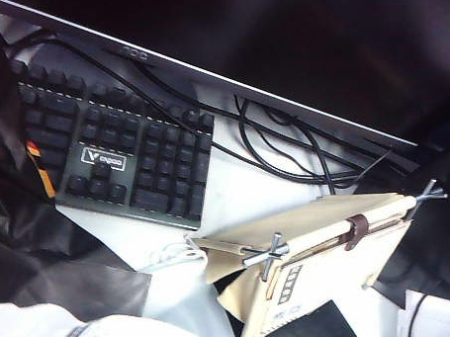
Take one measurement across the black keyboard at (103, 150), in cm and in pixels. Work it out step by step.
Real size ≈ 13.9 cm
Edge pixels: (90, 209), (118, 87)
Size in the image = √((118 − 90)² + (209 − 87)²) = 125 px
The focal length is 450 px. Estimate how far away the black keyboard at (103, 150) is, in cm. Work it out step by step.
Distance = focal length × real size ÷ size in the image = 450 × 13.9 ÷ 125 = 50.0 cm
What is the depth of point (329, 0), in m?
0.342
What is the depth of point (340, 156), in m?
0.636
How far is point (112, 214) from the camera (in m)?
0.479
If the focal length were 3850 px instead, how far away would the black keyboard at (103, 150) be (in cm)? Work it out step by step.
Distance = focal length × real size ÷ size in the image = 3850 × 13.9 ÷ 125 = 428.1 cm
